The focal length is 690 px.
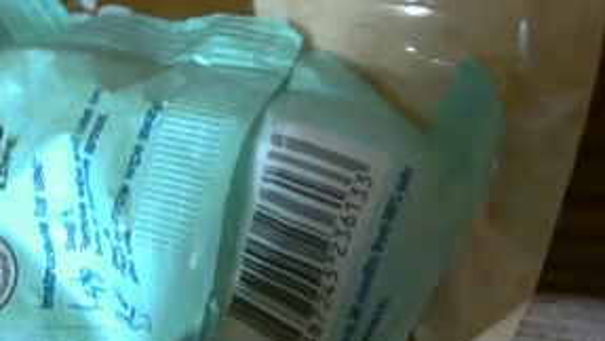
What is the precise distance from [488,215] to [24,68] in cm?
7.0

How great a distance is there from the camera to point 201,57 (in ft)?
0.304

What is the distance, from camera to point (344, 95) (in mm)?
85

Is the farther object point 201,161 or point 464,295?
point 464,295

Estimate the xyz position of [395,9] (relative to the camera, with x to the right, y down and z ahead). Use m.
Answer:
(0.012, -0.021, 0.088)

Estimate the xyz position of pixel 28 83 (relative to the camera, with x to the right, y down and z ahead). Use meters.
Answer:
(-0.039, -0.012, 0.097)

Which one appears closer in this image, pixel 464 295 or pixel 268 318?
pixel 268 318

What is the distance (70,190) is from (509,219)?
6.2 centimetres

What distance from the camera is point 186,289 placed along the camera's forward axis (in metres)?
0.087

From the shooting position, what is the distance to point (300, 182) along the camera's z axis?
0.266 ft

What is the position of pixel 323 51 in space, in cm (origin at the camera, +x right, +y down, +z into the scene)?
(0.3, -1.6, 9.1)

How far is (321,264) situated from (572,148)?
3.8cm

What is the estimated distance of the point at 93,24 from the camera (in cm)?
10.0

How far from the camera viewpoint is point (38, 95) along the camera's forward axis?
9.6 centimetres

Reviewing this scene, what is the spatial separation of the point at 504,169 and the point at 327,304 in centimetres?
3.2

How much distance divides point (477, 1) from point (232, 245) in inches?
1.70

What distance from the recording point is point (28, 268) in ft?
0.324

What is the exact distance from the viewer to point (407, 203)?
0.269ft

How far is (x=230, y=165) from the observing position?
83 mm
